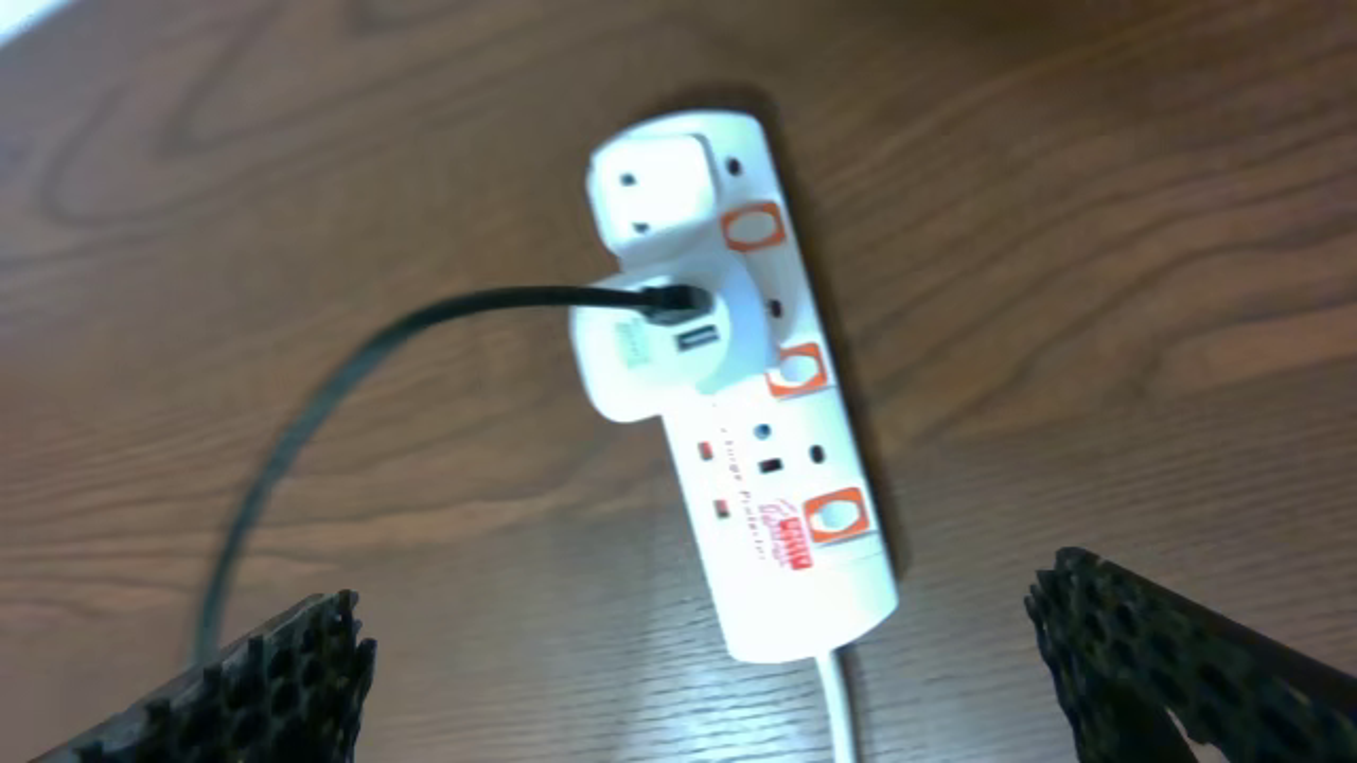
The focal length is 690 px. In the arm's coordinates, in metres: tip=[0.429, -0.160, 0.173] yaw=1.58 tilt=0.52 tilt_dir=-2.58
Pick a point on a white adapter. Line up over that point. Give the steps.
White adapter: at (728, 371)
Where the gripper would land: (804, 480)
Gap right in the picture ≈ -0.021 m
Gap up in the picture ≈ 0.038 m
Picture right, in the arm's axes = (cos(yaw), sin(yaw)) = (cos(1.58), sin(1.58)) = (-0.009, 1.000)
Picture up, in the arm's axes = (-sin(yaw), cos(yaw)) = (-1.000, -0.009)
Move = gap right × picture right + gap up × picture up = -0.021 × (-0.009, 1.000) + 0.038 × (-1.000, -0.009) = (-0.038, -0.021) m
New position = tip + move = (0.429, -0.160) + (-0.038, -0.021) = (0.391, -0.181) m
Length of the move = √((-0.038)² + (-0.021)²) = 0.043 m
Lined up before moving (within 0.02 m)? 0.043 ≥ 0.02, so no
